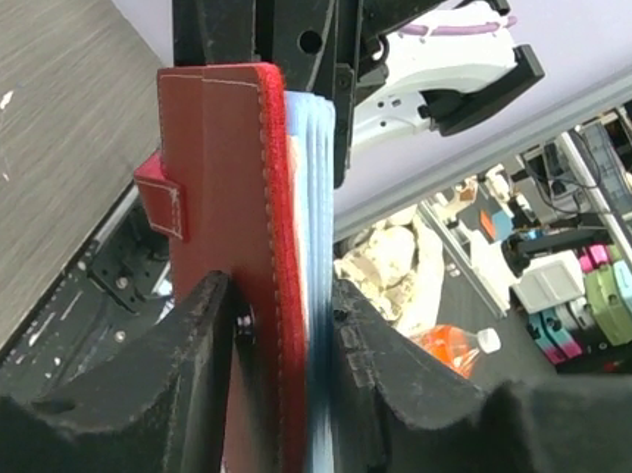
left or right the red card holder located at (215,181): left
